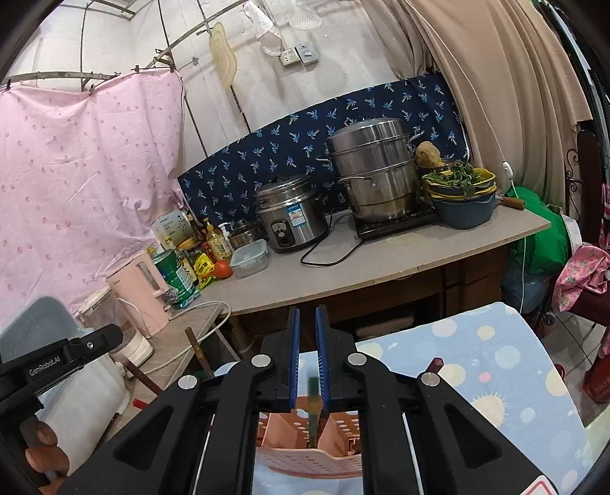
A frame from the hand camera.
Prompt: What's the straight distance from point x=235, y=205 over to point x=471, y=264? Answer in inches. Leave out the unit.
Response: 43.4

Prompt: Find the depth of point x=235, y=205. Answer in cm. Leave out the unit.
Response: 119.6

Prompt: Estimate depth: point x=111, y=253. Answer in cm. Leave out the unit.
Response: 67.6

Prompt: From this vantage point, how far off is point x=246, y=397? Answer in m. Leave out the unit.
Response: 0.057

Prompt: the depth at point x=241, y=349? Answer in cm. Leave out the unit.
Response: 80.6

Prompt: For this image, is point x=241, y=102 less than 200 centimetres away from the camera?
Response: yes

